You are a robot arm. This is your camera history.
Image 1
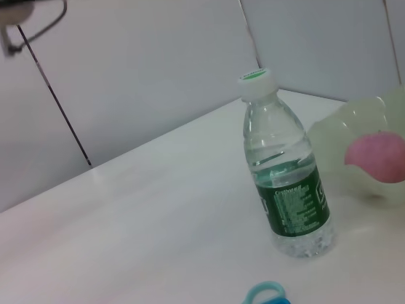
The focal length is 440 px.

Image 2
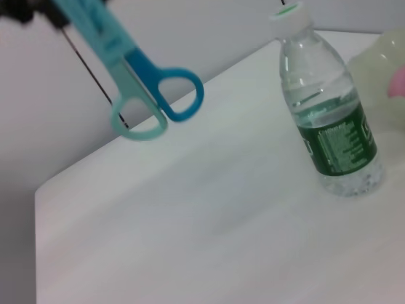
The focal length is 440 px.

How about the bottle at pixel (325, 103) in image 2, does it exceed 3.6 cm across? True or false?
true
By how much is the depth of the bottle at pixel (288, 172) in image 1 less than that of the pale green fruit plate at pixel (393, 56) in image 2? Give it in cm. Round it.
16 cm
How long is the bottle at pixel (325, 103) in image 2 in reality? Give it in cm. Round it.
approx. 18 cm
